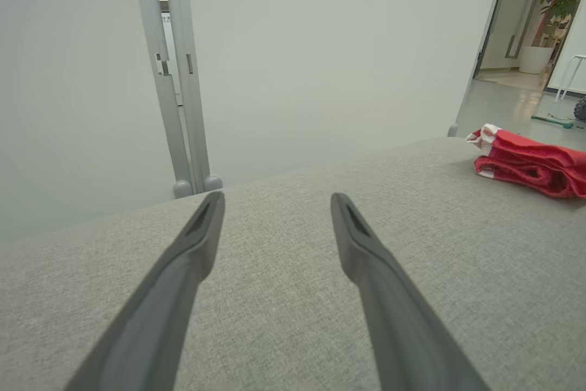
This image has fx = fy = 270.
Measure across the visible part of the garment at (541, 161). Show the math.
Physical size ≈ 5.5 cm
Edge pixels: (534, 189), (547, 144)
Size in pixels = sqrt((547 - 534)^2 + (189 - 144)^2) = 47 px
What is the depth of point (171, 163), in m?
0.573
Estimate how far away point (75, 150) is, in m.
0.480
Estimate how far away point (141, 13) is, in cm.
43.6
